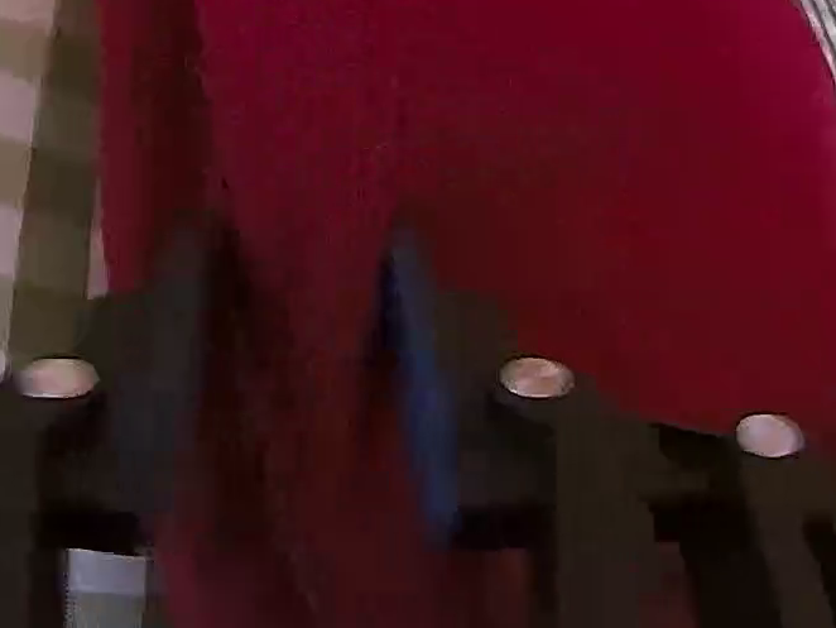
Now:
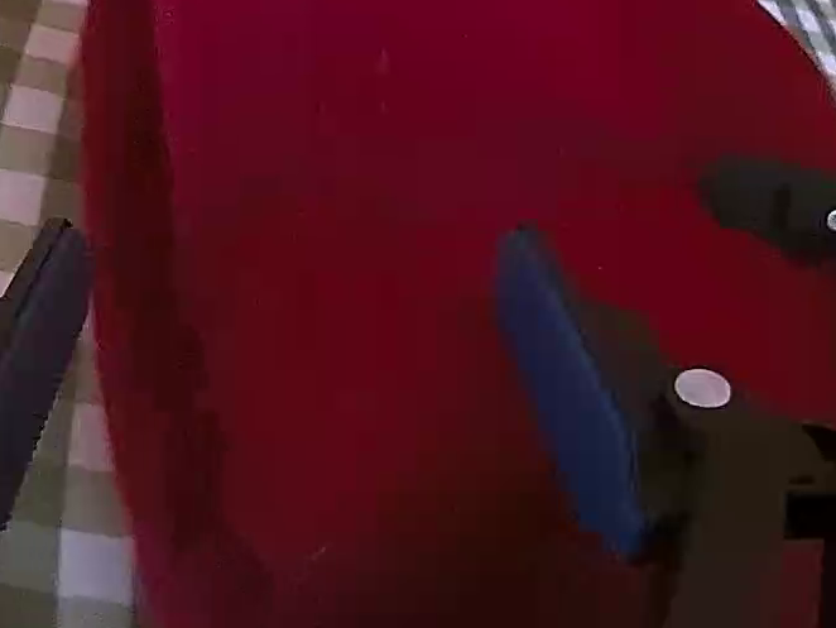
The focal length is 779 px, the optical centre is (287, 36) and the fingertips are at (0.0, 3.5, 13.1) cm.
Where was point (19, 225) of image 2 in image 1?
[12, 142]
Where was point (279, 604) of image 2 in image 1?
[347, 603]
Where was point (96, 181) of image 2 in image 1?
[112, 98]
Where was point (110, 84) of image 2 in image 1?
out of view
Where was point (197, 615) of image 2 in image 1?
[247, 622]
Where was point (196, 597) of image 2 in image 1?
[245, 603]
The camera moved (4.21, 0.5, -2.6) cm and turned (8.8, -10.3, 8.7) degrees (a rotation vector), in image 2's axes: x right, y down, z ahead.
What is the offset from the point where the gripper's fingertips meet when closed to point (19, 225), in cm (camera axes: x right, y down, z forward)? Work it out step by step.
Same point in image 1: (12, 142)
Lens distortion: noticeable, but triangulation still works here
Without the rotation = (12, 142) rotated by (-8.8, 10.3, -8.7) degrees = (182, 290)
Parallax in x = 182 - 19 = 163 px
Pixels from centre = 182 - 287 = -105 px
Depth = (focal length * move right - pixels from centre * move ahead) / parallax = (779 * 4.21 - (-105) * (-2.6)) / 163 = (3279.59 - 273) / 163 = 3006.59 / 163 = 18.4 cm
Right of the camera: about -6.8 cm
Down from the camera: about 4.8 cm
Offset = (right, down, depth) - fingertips = (-6.8, 4.8, 18.4) - (0.0, 3.5, 13.1) = (-6.8, 1.3, 5.3) cm
Would closing now pinch that exact spot? no
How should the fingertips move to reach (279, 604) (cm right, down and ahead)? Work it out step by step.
Same point in image 1: (347, 603)
Lens distortion: too large to triangulate
Depth by eye: about 11.7 cm
Right of the camera: about -0.2 cm
Down from the camera: about 10.6 cm
Offset = (right, down, depth) - fingertips = (-0.2, 10.6, 11.7) - (0.0, 3.5, 13.1) = (-0.2, 7.1, -1.4) cm
Would closing now pinch that exact spot? no
